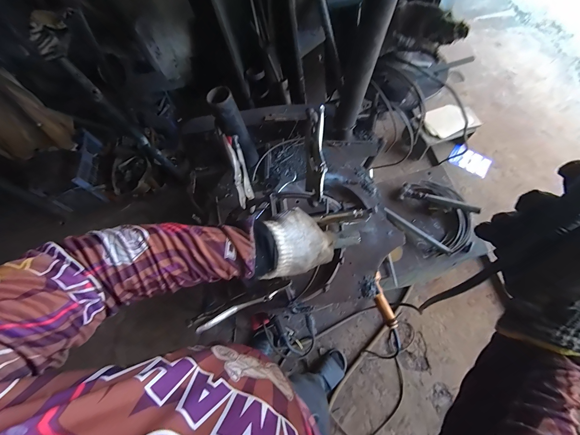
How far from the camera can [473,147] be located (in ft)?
5.189

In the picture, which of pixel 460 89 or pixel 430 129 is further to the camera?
pixel 460 89

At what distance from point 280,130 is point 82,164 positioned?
62.45 inches

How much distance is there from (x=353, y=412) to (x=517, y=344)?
1076 millimetres

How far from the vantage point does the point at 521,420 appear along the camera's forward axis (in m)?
0.250

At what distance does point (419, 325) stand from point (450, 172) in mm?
883

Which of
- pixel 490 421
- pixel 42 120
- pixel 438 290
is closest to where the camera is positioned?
pixel 490 421

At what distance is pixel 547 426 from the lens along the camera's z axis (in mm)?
243

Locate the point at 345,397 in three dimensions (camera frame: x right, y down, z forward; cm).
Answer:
(23.8, 76.8, 114.4)

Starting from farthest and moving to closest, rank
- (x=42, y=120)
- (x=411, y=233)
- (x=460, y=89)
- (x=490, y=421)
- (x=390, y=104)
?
(x=460, y=89), (x=42, y=120), (x=411, y=233), (x=390, y=104), (x=490, y=421)

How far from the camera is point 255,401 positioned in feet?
1.011

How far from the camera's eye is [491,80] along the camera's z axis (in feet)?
5.825

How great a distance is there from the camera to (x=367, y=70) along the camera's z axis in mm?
515

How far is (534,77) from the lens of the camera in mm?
1852

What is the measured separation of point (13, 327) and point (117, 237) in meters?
0.114

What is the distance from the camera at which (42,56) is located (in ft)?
2.830

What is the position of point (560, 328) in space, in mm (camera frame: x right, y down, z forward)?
(261, 108, 260)

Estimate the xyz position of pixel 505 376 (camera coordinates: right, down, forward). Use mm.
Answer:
(223, 165, 278)

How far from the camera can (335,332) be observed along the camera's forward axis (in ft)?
4.071

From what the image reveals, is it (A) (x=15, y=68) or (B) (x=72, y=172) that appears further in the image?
(B) (x=72, y=172)

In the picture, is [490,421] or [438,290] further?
[438,290]

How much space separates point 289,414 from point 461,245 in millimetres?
716

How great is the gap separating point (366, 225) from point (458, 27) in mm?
460
